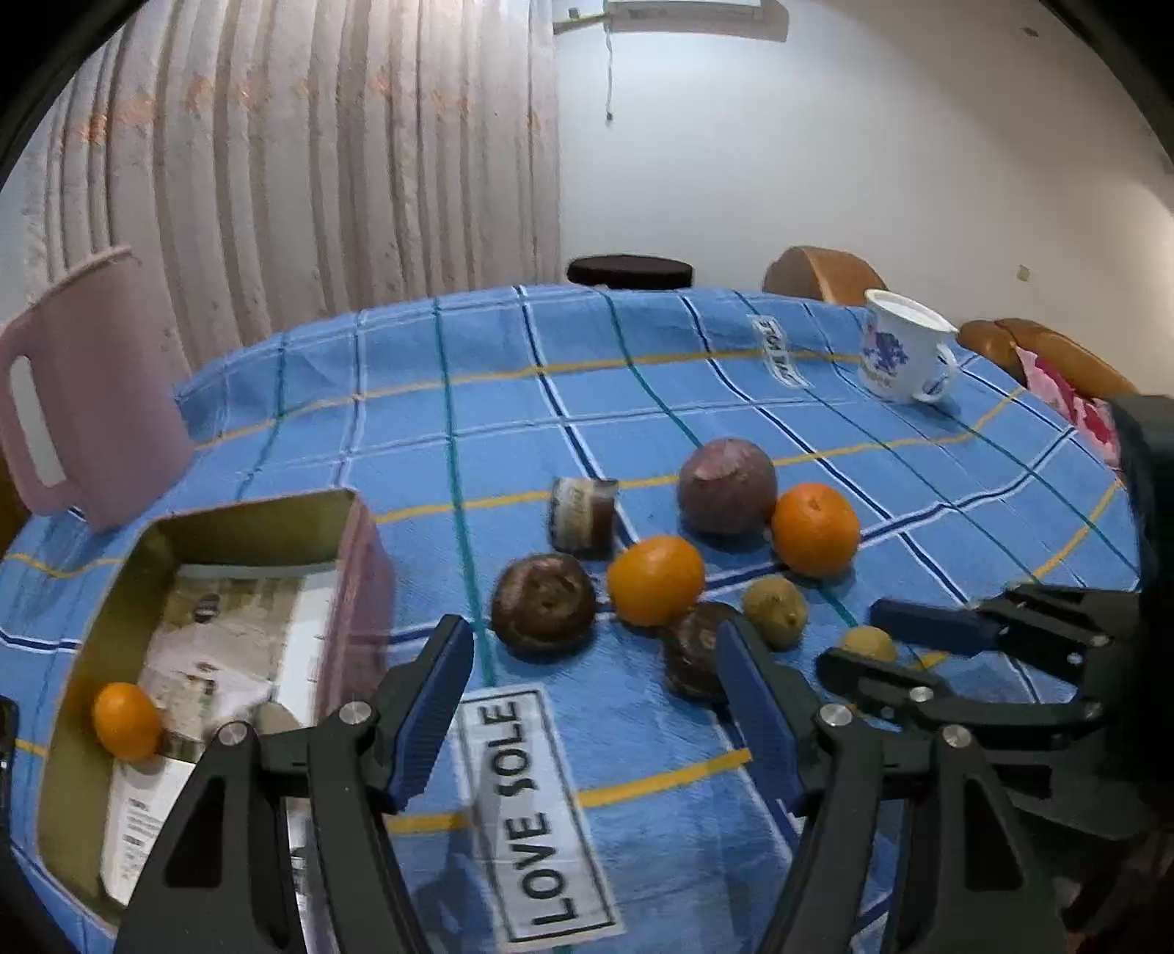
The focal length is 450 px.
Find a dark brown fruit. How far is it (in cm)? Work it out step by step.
Location: (544, 597)
Endpoints: (491, 604), (596, 604)
Span in the image = 596 − 491 = 105 px
Actual span ≈ 3.9 cm
Distance from the camera = focal length × actual span ÷ span in the image = 450 × 3.9 ÷ 105 = 16.7 cm
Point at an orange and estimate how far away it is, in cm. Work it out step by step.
Location: (658, 577)
Endpoints: (611, 597), (704, 566)
Span in the image = √((704 − 611)² + (597 − 566)²) = 98 px
Actual span ≈ 3.8 cm
Distance from the camera = focal length × actual span ÷ span in the image = 450 × 3.8 ÷ 98 = 17.4 cm
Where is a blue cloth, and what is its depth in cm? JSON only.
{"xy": [450, 409], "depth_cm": 32.1}
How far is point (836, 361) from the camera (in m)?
0.417
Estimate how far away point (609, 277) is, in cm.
187.7
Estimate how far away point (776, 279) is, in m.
1.609
